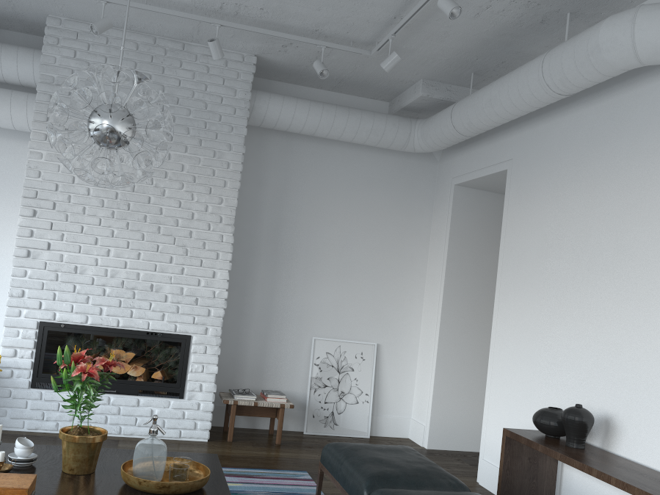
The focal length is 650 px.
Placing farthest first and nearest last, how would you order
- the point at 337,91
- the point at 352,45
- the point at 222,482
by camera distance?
1. the point at 337,91
2. the point at 352,45
3. the point at 222,482

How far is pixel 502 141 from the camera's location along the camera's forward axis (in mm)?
5319

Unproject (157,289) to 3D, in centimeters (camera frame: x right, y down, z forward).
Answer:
(-138, 34, 518)

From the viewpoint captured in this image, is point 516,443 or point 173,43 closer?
point 516,443

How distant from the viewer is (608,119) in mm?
4075

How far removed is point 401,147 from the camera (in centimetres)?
600

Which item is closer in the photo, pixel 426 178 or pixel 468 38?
pixel 468 38

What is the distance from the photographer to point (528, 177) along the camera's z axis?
192 inches

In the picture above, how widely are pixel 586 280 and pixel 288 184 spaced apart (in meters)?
2.94

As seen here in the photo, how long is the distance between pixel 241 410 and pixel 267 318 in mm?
893

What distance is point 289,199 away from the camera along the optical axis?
240 inches

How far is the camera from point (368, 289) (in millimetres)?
6269

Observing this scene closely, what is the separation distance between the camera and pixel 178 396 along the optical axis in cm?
519

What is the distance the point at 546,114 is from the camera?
15.6 ft

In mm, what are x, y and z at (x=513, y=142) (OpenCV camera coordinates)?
(1437, -819, 5147)

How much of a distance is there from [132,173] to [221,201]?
74 centimetres

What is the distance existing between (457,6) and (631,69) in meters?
1.00

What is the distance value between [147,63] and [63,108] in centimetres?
269

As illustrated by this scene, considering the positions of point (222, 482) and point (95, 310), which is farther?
point (95, 310)

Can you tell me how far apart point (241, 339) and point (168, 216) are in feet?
4.57

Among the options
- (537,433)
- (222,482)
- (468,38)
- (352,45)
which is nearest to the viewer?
(222,482)

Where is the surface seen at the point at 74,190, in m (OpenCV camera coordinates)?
(-2.00, -0.44, 5.04)

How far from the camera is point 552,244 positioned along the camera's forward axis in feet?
14.7
